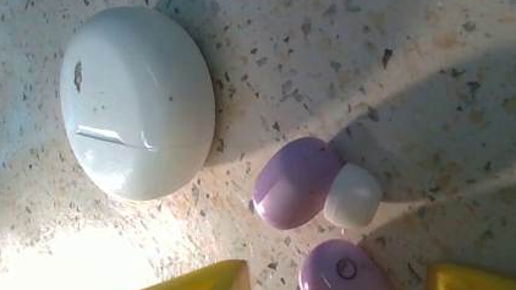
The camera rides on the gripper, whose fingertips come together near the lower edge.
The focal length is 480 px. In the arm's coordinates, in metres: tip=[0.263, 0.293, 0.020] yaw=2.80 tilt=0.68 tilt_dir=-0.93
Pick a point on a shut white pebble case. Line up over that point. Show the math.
Shut white pebble case: at (140, 102)
Spot straight below the gripper: (337, 284)
Gap right in the image ≈ -0.045 m
Gap up in the image ≈ 0.034 m
Image right, in the arm's axes = (cos(yaw), sin(yaw)) = (cos(2.80), sin(2.80)) = (-0.942, 0.335)
Image up, in the arm's axes = (-sin(yaw), cos(yaw)) = (-0.335, -0.942)
Move = gap right × image right + gap up × image up = -0.045 × (-0.942, 0.335) + 0.034 × (-0.335, -0.942) = (0.031, -0.047) m
New position = tip + move = (0.263, 0.293) + (0.031, -0.047) = (0.294, 0.246) m
Length of the move = √(0.031² + (-0.047)²) = 0.056 m
Lined up to begin with (within 0.02 m)? 0.056 ≥ 0.02, so no
